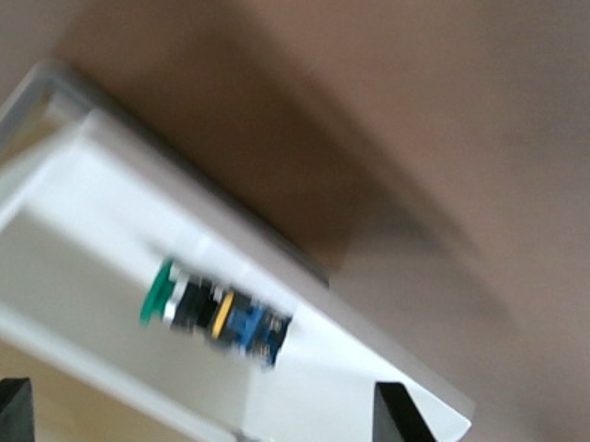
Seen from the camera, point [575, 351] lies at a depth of 39.2 centimetres.
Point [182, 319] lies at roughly 36.6 centimetres from the camera.
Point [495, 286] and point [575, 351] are 8.0 centimetres apart.
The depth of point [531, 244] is 30.4 centimetres.
